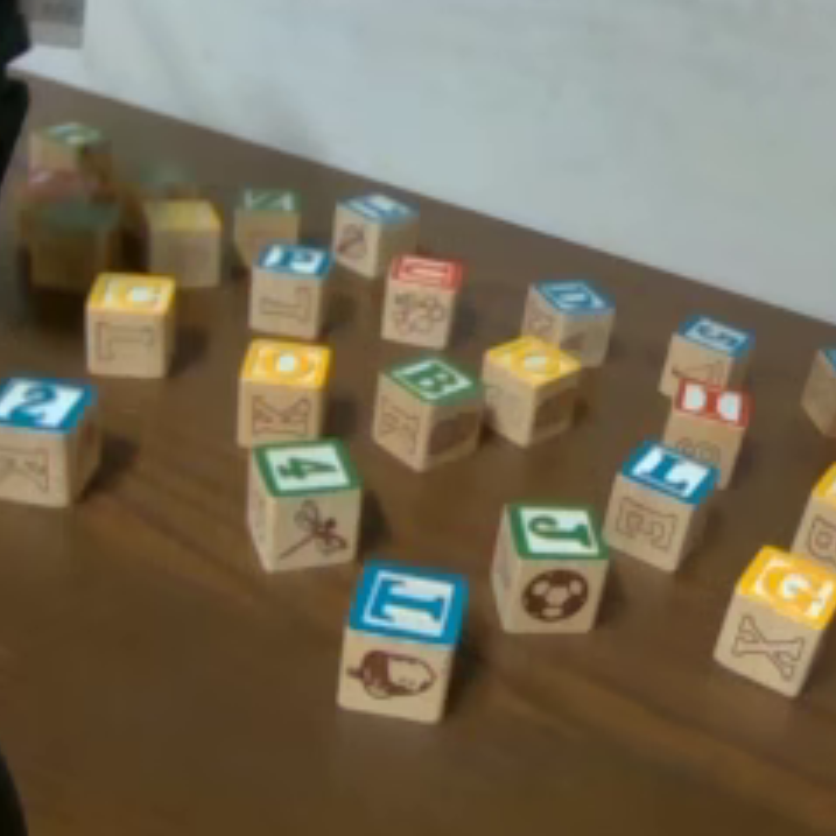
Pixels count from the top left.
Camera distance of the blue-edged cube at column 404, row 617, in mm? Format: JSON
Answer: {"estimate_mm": 315}
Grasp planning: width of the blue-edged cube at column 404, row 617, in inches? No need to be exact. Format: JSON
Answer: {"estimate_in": 1}
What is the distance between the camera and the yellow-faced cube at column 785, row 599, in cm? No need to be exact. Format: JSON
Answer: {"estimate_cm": 36}
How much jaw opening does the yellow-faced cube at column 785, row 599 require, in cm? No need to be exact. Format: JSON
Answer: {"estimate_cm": 3}
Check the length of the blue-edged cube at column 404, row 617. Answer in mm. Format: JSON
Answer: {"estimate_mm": 42}
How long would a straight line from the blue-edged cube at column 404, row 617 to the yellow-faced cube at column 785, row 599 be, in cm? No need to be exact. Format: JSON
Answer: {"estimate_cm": 12}
